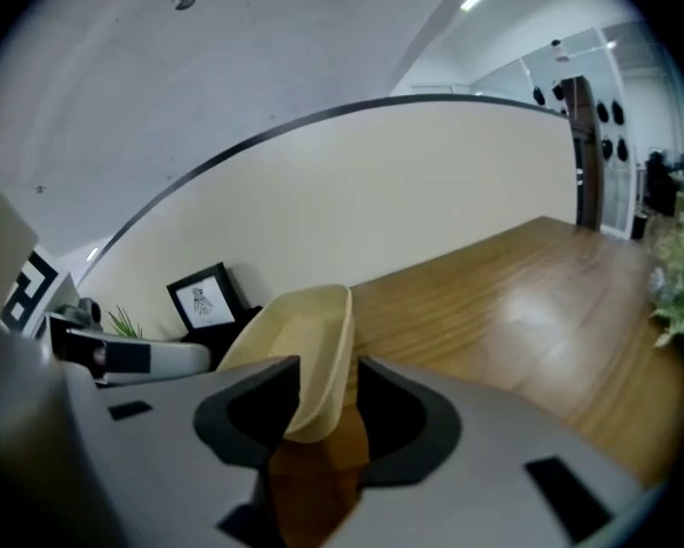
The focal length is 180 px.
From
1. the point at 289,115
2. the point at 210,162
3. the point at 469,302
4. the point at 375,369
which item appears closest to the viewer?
the point at 375,369

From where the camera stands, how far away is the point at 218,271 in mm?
233

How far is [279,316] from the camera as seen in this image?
22.0cm

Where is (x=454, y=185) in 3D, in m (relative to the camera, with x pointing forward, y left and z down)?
(0.243, -0.182, -0.141)

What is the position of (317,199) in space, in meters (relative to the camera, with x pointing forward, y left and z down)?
(0.235, 0.033, -0.105)

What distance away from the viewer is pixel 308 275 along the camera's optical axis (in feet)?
0.90

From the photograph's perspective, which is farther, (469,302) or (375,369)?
(469,302)

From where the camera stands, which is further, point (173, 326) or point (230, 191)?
point (173, 326)

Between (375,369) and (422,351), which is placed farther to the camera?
(422,351)

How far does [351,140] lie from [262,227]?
178 mm

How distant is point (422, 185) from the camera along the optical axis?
0.787ft

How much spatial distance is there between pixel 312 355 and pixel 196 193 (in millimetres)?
285

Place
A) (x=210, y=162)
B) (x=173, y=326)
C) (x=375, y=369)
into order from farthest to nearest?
(x=173, y=326)
(x=210, y=162)
(x=375, y=369)

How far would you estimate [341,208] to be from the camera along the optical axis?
0.24 meters

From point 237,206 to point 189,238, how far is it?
0.11 meters

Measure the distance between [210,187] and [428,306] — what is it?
33.8 centimetres

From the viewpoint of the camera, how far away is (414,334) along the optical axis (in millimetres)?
168

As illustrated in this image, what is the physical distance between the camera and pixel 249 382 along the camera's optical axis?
2.36 inches

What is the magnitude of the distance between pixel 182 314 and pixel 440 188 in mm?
507

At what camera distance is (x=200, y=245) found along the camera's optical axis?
23.7 cm

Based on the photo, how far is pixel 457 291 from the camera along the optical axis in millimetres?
198

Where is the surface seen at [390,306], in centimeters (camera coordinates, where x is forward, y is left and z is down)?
(21.6, -6.1, 4.0)

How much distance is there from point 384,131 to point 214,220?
0.934 ft
